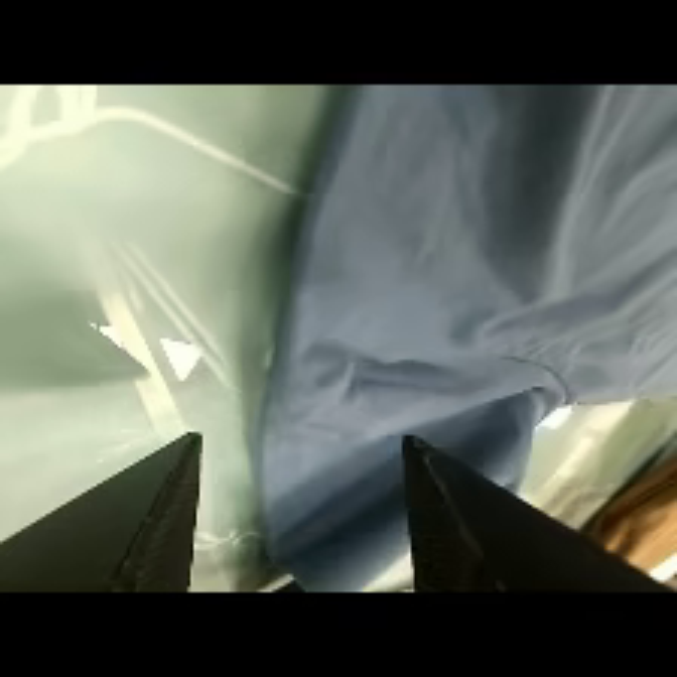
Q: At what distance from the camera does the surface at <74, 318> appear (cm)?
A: 15 cm
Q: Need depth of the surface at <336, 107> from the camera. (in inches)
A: 6 in
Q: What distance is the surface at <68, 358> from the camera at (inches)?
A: 6 in
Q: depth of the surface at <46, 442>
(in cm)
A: 17 cm
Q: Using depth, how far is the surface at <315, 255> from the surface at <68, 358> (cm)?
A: 7 cm
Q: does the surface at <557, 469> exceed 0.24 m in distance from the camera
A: Yes
